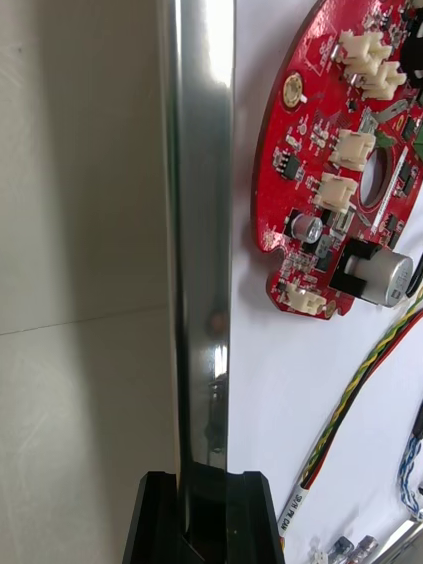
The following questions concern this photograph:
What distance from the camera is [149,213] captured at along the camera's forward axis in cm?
11.3

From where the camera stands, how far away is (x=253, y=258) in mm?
136

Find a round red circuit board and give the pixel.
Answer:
[345, 153]

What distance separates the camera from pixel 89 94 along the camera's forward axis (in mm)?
95

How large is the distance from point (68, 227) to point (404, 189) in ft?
0.403

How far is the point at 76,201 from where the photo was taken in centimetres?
10.1

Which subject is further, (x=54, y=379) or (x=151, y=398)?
(x=151, y=398)

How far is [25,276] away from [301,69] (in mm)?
90

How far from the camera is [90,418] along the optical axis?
125 millimetres

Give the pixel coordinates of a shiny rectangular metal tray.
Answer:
[199, 173]

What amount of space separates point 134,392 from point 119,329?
25mm

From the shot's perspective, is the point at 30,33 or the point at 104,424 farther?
the point at 104,424

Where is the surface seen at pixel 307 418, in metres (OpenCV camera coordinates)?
(0.045, 0.064, 0.185)

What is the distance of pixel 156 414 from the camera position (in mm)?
138

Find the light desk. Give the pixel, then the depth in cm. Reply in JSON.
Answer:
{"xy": [284, 392], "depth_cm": 16.9}

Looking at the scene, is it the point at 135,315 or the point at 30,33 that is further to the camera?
the point at 135,315

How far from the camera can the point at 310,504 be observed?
0.710ft

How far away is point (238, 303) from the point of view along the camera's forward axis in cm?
13.9

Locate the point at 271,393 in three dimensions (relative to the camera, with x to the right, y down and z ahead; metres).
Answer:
(0.025, 0.047, 0.165)

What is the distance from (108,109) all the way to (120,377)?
3.08 inches
